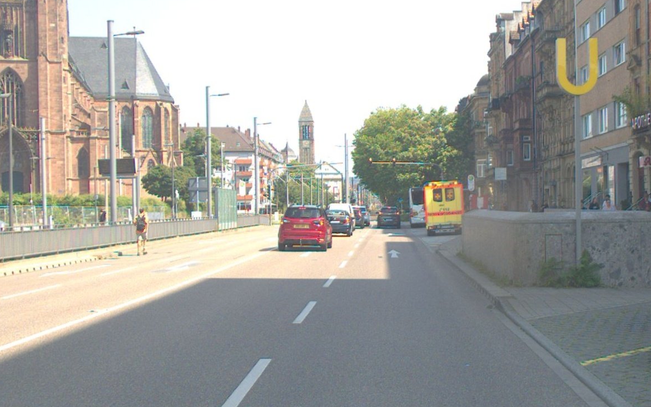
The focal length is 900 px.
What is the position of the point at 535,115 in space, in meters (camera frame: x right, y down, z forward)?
(18.55, -7.44, 78.26)

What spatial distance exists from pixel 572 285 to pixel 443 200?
3143 centimetres

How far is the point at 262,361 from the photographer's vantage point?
9.05 metres

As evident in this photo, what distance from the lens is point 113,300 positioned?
51.8ft

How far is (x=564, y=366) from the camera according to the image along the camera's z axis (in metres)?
8.55

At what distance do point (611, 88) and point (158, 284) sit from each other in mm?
39619

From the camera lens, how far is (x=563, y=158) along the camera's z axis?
65949mm

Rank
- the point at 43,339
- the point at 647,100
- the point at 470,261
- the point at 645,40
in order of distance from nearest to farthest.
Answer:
the point at 43,339, the point at 470,261, the point at 647,100, the point at 645,40

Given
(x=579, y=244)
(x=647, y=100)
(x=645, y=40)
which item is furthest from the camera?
(x=645, y=40)

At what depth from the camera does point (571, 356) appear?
908cm

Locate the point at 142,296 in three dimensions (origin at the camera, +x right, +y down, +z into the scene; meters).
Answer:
(-3.26, 1.58, 16.30)

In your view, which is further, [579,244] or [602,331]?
[579,244]

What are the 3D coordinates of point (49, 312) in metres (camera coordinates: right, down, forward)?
(-4.22, 1.59, 14.13)

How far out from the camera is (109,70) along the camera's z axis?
37.3m

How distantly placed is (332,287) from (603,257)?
5.27m

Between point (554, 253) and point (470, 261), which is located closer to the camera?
point (554, 253)

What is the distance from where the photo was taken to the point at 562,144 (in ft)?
217

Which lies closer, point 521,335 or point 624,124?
point 521,335

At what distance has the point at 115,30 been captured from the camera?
123ft

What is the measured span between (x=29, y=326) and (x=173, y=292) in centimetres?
490

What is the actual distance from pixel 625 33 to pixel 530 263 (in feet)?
118

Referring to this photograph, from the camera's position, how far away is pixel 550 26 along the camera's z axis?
72.0 m

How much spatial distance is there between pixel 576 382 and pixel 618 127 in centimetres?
4672
